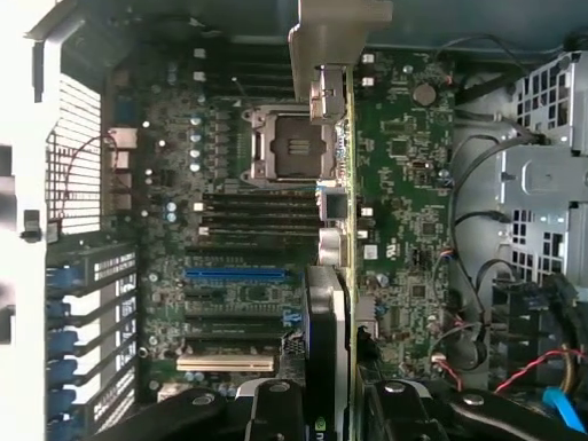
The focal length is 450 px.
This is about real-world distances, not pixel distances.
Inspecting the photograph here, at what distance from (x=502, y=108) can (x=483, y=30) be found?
0.097 meters

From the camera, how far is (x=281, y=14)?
1.128 feet

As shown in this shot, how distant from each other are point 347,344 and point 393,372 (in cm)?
31.3

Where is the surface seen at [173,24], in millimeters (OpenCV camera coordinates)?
(-97, -158, 363)

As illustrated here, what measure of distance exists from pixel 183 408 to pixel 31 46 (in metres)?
0.266

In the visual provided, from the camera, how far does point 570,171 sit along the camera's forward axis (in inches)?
13.04

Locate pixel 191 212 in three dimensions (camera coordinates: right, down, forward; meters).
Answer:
(-0.092, -0.007, 0.410)

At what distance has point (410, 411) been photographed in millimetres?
94

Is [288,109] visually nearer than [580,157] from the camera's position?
No

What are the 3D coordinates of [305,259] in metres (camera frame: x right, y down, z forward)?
(0.011, 0.035, 0.412)

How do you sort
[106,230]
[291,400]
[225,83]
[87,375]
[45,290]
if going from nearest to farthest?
[291,400], [45,290], [87,375], [106,230], [225,83]

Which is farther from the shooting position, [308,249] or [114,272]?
[308,249]

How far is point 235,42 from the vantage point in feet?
1.315

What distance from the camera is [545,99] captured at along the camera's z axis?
0.369 m

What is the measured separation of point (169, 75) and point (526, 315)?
14.13 inches

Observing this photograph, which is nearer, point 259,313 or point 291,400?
point 291,400

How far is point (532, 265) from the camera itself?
15.13 inches

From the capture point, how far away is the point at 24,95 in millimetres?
275

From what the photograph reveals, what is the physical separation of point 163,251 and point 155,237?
0.047ft

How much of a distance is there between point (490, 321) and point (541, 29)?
0.246 meters

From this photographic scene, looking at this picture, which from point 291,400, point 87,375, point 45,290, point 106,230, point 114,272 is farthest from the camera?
point 106,230

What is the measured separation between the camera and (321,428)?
0.423ft

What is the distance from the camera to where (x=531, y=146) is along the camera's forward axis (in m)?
0.331
